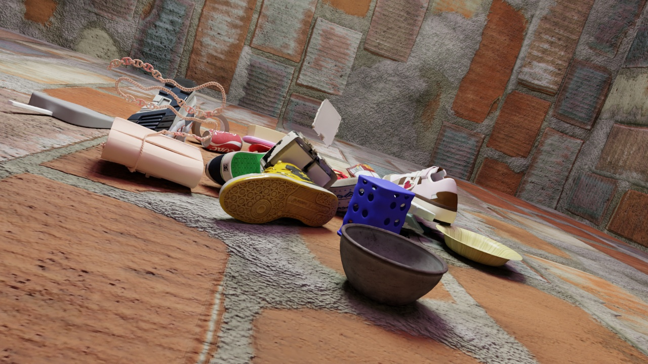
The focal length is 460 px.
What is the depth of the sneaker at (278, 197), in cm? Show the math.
Edge pixels: (218, 194), (338, 201)
True size across the line of sight ≈ 20.2 cm
Size in the image = sqrt((338 - 218)^2 + (201 - 194)^2) = 120 px
Distance from the camera = focal length * true size / size in the image = 460 * 20.2 / 120 = 77.4 cm
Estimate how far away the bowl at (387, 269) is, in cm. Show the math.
Edge pixels: (340, 229), (442, 276)
True size across the line of sight ≈ 14.7 cm
Size in the image = sqrt((442 - 340)^2 + (276 - 229)^2) = 112 px
Distance from the camera = focal length * true size / size in the image = 460 * 14.7 / 112 = 60.4 cm
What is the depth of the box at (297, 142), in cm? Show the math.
Edge pixels: (263, 169), (333, 106)
True size across the line of sight ≈ 18.5 cm
Size in the image = sqrt((333 - 263)^2 + (169 - 106)^2) = 94 px
Distance from the camera = focal length * true size / size in the image = 460 * 18.5 / 94 = 90.5 cm
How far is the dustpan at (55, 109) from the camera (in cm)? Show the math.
Edge pixels: (10, 100), (100, 128)
True size across the line of sight ≈ 20.4 cm
Size in the image = sqrt((100 - 10)^2 + (128 - 100)^2) = 94 px
Distance from the camera = focal length * true size / size in the image = 460 * 20.4 / 94 = 99.8 cm
